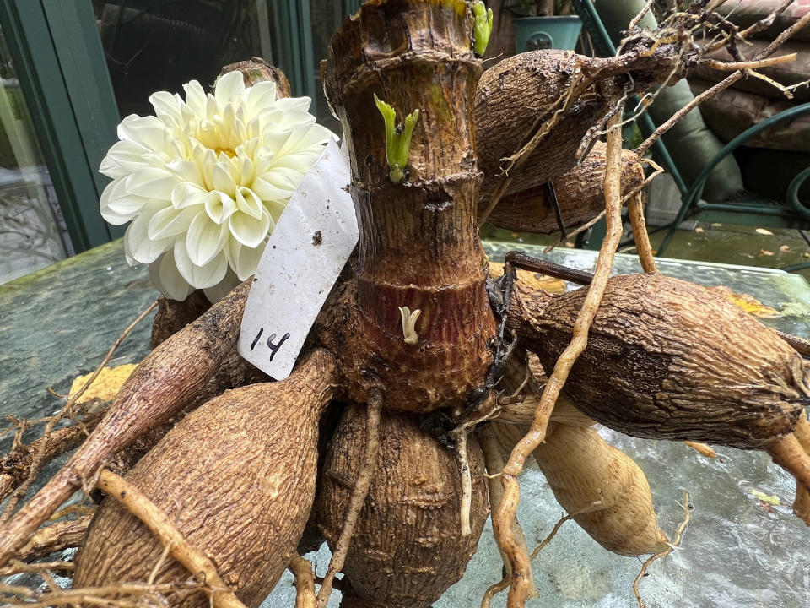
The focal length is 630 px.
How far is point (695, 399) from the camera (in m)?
0.22
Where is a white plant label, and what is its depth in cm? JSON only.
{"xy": [299, 267], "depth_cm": 26.1}
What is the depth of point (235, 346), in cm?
27.4
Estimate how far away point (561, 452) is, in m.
0.30
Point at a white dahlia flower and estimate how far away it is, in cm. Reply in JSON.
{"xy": [207, 180], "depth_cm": 26.5}
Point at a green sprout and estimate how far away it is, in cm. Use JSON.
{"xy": [396, 138], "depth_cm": 21.2}
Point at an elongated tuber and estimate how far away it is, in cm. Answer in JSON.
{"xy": [601, 490], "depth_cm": 29.8}
